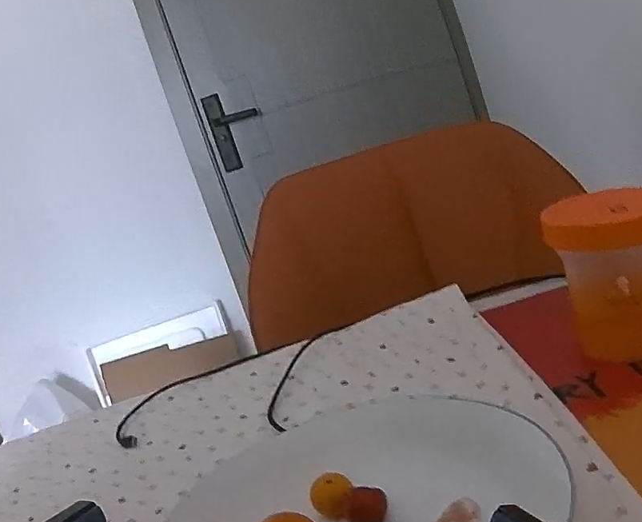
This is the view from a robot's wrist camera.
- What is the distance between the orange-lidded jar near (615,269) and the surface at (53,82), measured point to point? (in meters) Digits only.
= 1.72
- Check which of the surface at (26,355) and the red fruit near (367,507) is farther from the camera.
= surface at (26,355)
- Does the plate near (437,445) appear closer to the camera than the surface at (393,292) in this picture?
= yes
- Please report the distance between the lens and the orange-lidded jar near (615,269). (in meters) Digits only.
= 0.36
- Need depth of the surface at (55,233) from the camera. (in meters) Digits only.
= 1.73
